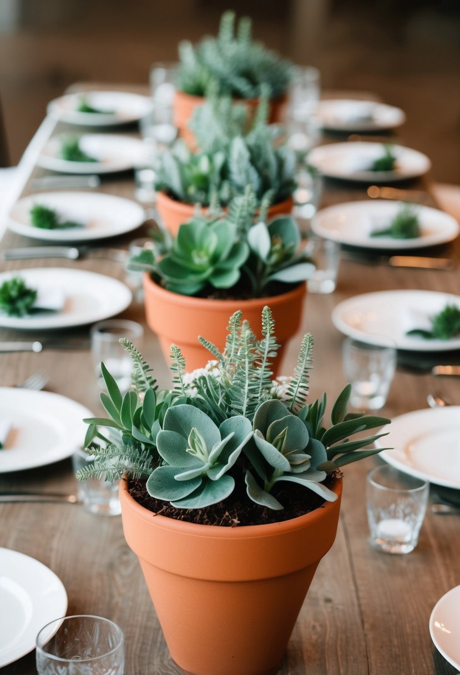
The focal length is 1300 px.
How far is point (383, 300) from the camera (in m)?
1.834
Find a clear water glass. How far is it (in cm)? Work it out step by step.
Pixel: (395, 509)
Edge pixels: (392, 466), (397, 553)
Size in pixels = √((397 − 392)² + (553 − 466)²) = 87 px
Actual size ≈ 8.8 cm
Distance = focal length × actual size / size in pixels = 1300 × 8.8 / 87 = 131.5 cm
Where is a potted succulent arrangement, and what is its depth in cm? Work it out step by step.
Pixel: (224, 277)
Edge pixels: (146, 310), (299, 244)
Size in pixels = √((299 − 146)² + (310 − 244)²) = 167 px
Actual size ≈ 18.8 cm
Distance = focal length × actual size / size in pixels = 1300 × 18.8 / 167 = 146.3 cm
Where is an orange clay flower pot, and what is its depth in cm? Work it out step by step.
Pixel: (213, 319)
Edge pixels: (147, 322), (300, 316)
Size in pixels = √((300 − 147)² + (322 − 316)²) = 153 px
Actual size ≈ 17.1 cm
Distance = focal length × actual size / size in pixels = 1300 × 17.1 / 153 = 145.3 cm
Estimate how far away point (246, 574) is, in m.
1.062
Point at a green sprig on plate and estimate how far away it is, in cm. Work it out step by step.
Pixel: (49, 218)
Edge pixels: (29, 212), (83, 226)
Size in pixels = √((83 − 29)² + (226 − 212)²) = 56 px
Actual size ≈ 8.7 cm
Distance = focal length × actual size / size in pixels = 1300 × 8.7 / 56 = 202.0 cm
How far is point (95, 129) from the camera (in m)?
2.714
